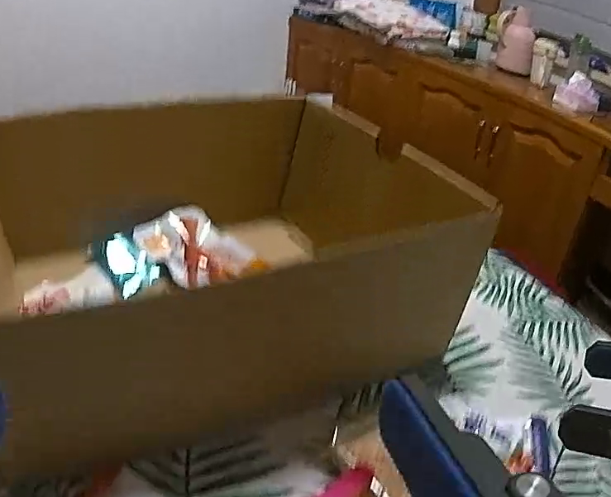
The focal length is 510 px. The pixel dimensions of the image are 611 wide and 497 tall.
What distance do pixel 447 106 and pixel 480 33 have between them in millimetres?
428

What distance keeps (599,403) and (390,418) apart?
327 mm

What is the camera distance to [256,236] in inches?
18.68

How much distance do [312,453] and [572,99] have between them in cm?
142.8

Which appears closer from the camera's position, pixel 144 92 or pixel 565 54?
pixel 565 54

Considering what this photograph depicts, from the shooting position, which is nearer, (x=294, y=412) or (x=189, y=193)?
(x=294, y=412)

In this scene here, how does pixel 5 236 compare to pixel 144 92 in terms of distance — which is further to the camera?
pixel 144 92

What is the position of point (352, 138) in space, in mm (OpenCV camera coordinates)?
(41, -90, 413)

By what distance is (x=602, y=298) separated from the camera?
151.5cm

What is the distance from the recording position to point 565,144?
1.306 m

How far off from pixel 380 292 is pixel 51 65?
1.920 m

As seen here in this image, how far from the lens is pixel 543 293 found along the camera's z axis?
464mm

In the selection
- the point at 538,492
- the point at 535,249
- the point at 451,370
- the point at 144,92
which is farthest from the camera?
the point at 144,92

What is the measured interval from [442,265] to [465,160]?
1454 millimetres

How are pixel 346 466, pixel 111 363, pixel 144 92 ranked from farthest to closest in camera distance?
pixel 144 92
pixel 346 466
pixel 111 363

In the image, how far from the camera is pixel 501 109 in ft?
4.802

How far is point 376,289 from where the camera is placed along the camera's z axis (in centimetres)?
26.2

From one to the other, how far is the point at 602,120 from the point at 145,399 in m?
1.551

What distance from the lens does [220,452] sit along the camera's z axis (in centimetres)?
26.7

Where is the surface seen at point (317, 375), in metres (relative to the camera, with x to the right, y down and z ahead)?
(0.009, 0.071, 0.283)

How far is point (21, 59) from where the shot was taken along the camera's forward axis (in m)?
1.628

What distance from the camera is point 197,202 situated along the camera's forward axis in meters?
0.452

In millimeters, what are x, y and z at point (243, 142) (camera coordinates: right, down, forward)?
(-54, -95, 446)
